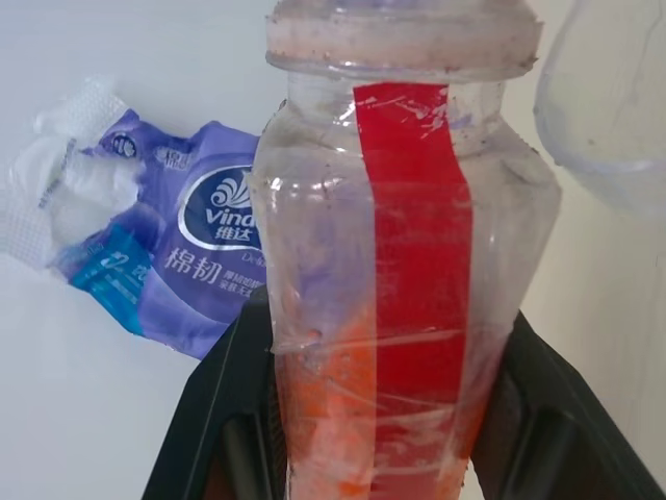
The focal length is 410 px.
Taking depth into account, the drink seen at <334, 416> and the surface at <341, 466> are 1.1 cm apart.
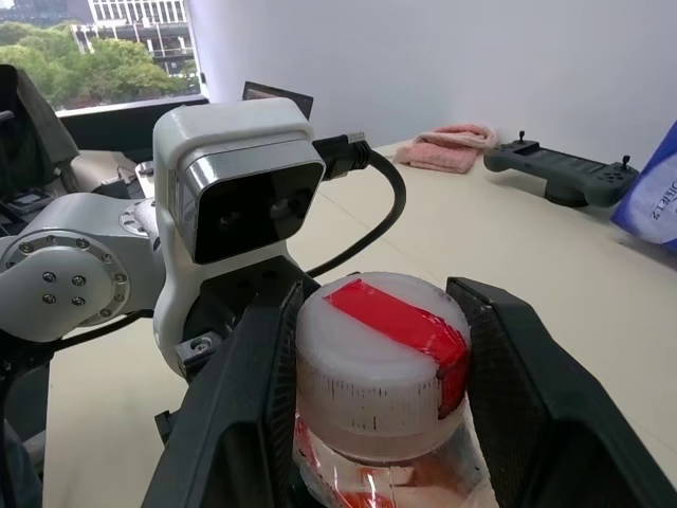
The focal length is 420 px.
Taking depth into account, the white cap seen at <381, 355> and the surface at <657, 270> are 52.8 cm apart.
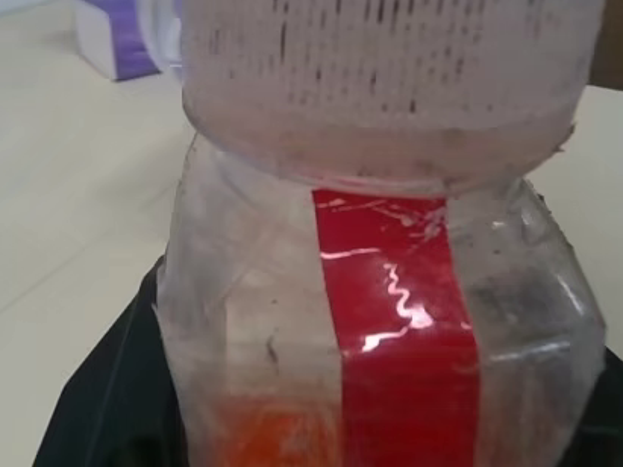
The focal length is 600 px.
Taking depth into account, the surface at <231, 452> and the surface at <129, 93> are 47.0 cm apart.
